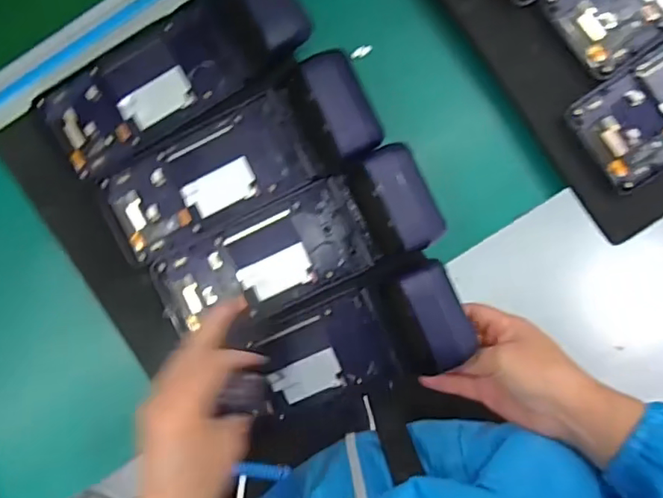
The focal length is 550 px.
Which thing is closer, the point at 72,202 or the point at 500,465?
the point at 500,465

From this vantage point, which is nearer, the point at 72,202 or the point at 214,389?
the point at 214,389

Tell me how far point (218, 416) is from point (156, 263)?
0.152 metres

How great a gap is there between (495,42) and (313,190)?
181 mm

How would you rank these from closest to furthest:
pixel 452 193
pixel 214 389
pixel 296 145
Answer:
pixel 214 389, pixel 296 145, pixel 452 193

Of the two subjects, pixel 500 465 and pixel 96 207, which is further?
pixel 96 207

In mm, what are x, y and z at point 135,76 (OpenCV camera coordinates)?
(-160, -140, 434)

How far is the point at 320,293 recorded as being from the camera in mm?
449

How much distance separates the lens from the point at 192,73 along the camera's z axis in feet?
1.421

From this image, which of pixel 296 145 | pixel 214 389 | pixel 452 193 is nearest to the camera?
pixel 214 389

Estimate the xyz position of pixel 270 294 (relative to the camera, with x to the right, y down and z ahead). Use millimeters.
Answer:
(-50, 36, 447)

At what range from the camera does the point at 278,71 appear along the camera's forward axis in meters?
0.423

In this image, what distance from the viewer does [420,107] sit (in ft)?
1.543

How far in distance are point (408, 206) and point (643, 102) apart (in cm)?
20.1

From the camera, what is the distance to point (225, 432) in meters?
0.352

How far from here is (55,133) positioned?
0.435 m

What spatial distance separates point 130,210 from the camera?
1.439ft

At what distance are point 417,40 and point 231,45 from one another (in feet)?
0.497

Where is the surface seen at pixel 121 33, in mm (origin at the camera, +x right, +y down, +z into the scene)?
(-171, -174, 431)

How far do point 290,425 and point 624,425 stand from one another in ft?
0.776

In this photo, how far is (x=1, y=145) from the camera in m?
0.437

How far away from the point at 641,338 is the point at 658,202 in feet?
5.813

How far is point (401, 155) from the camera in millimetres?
407
